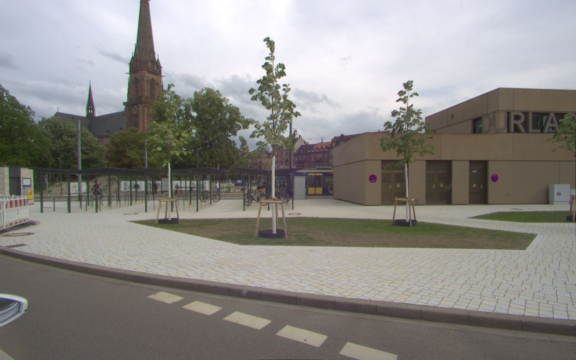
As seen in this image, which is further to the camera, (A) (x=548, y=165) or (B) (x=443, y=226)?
(A) (x=548, y=165)

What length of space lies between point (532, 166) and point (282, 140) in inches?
767

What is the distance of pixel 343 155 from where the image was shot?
79.3 ft

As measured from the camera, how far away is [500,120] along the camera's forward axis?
771 inches

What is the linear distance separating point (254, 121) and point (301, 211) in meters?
9.56

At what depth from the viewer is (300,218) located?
1516cm

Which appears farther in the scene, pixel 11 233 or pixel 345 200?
pixel 345 200

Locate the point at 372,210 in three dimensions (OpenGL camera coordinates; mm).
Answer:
(4853, -1383, -16953)

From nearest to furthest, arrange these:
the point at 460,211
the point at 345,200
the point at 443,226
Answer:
the point at 443,226 → the point at 460,211 → the point at 345,200

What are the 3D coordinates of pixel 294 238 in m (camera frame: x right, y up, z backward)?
(0.19, -1.56, -9.14)

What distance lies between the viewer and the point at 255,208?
19604 mm

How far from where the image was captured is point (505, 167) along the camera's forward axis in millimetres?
19615

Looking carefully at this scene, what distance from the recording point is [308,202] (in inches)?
939

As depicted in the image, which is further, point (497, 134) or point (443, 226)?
point (497, 134)

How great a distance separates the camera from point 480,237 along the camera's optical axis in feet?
29.5

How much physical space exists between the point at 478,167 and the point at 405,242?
15294 mm

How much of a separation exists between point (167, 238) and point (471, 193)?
19471 millimetres

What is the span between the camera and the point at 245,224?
44.8 feet

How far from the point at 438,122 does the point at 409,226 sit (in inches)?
723

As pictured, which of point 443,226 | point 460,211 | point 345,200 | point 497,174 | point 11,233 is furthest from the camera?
point 345,200

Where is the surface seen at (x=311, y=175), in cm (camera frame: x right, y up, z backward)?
(271, 108, -3412)

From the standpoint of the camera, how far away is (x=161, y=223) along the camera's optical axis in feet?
41.5

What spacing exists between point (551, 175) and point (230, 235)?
22486 mm
